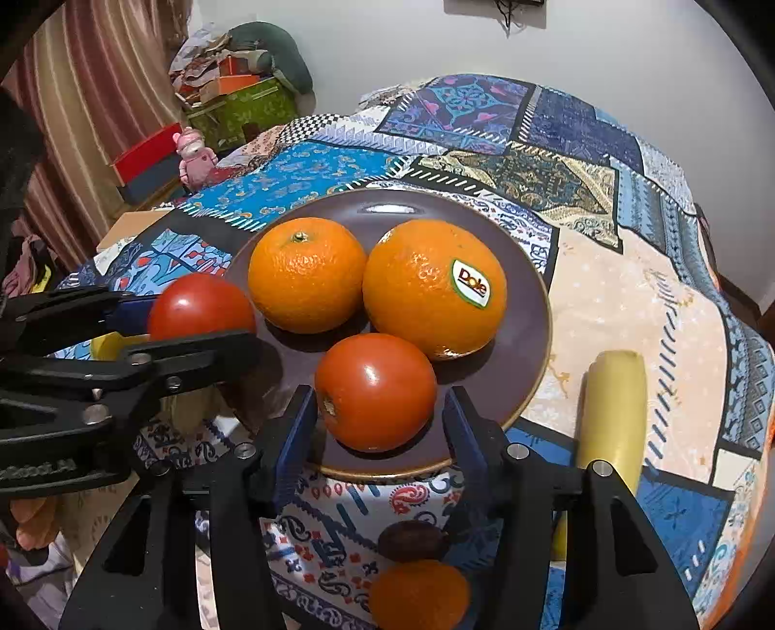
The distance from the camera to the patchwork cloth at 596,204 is 27.7cm.
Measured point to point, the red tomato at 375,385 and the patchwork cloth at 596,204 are 36.2cm apart.
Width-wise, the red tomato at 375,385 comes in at 4.5cm.
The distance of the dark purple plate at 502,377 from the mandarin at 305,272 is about 10.6cm.
